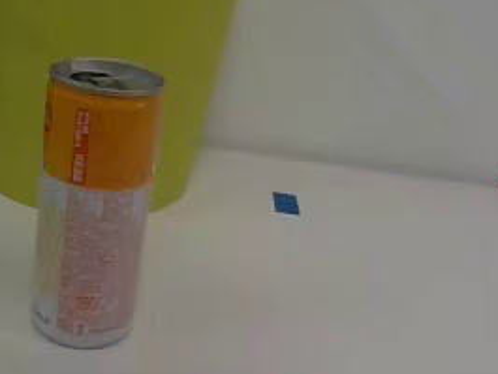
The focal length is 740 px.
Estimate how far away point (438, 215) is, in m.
0.59
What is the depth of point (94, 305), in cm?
35.3
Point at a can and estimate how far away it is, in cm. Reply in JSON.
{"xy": [102, 136], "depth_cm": 31.4}
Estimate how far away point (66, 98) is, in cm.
31.3
